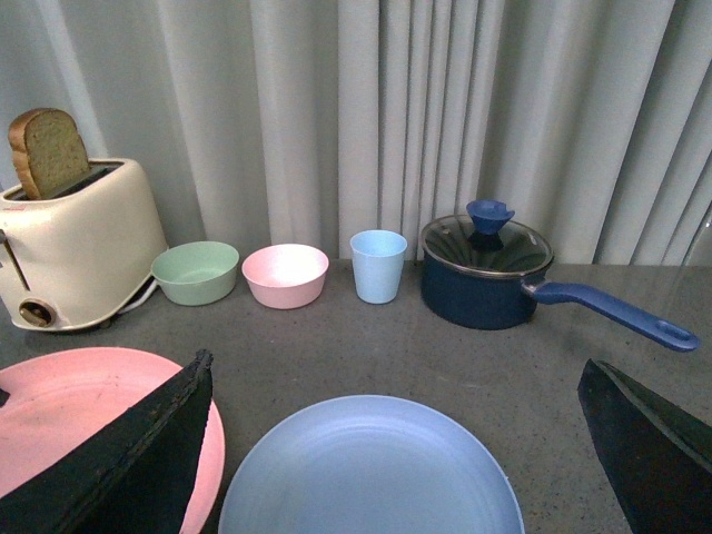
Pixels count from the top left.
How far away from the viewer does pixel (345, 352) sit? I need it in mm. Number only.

520

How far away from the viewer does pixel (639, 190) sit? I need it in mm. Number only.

633

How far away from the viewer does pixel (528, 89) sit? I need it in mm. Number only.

578

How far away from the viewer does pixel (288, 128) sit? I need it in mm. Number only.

597

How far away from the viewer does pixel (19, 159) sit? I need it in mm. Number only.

499

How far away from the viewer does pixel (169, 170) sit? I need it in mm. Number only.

682

